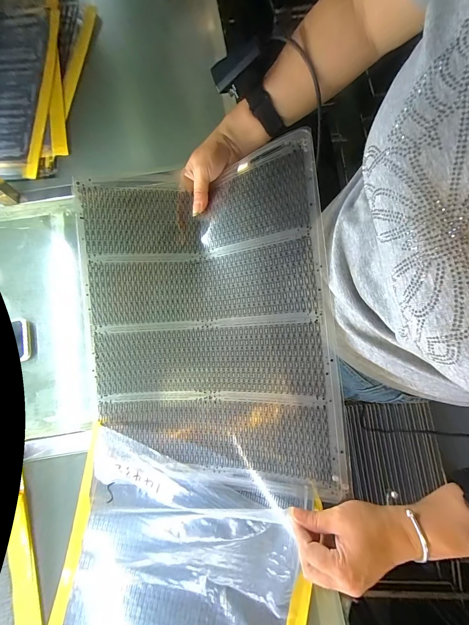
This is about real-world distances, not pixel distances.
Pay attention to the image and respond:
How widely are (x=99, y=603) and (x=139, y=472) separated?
238 millimetres

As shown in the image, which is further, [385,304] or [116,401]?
[116,401]

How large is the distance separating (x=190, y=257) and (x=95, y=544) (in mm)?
479

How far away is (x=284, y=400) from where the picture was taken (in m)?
0.350

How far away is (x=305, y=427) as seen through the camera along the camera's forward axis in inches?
13.29

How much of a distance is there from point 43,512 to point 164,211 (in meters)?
0.522

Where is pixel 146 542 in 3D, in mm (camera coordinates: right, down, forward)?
(-135, 352, 415)

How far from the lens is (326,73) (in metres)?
0.326

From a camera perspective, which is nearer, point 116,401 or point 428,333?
point 428,333

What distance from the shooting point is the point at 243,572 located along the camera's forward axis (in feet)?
1.308

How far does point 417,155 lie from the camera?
16.0 cm

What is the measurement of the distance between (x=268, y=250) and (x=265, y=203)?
2.39 inches

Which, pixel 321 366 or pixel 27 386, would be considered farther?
pixel 27 386

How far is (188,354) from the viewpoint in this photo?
40.4 centimetres

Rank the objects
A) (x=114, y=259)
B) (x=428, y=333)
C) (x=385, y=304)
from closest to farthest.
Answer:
(x=428, y=333) → (x=385, y=304) → (x=114, y=259)

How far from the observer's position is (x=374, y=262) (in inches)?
10.38

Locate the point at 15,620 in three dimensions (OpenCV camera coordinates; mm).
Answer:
(-331, 466, 411)

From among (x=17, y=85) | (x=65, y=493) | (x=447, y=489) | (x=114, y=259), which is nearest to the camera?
(x=447, y=489)

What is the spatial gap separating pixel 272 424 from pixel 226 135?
1.317 ft

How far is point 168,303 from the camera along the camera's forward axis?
0.411 meters

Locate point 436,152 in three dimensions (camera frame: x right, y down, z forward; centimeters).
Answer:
(11.5, -9.1, 15.4)

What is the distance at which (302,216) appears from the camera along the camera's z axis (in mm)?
326

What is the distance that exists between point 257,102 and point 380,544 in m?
0.540
